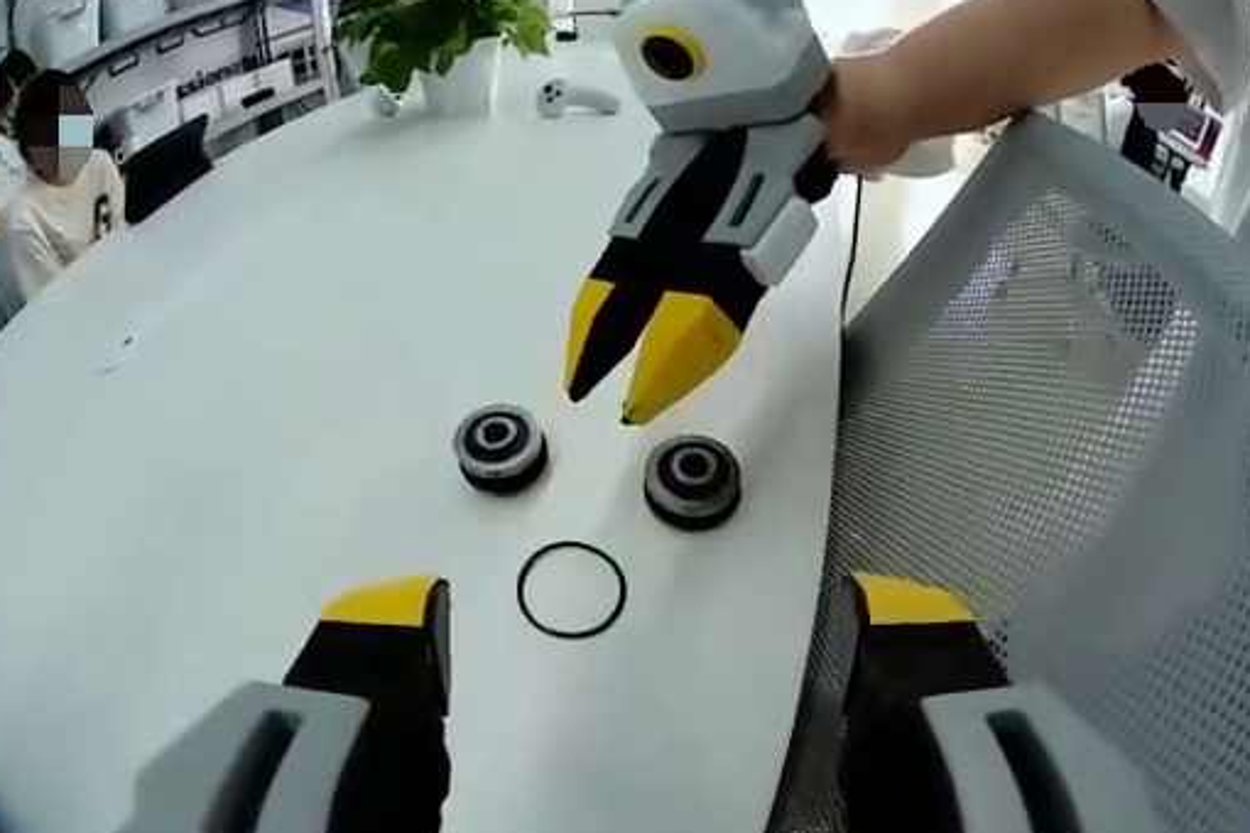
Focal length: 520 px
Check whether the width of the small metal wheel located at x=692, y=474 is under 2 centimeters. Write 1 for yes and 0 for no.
0
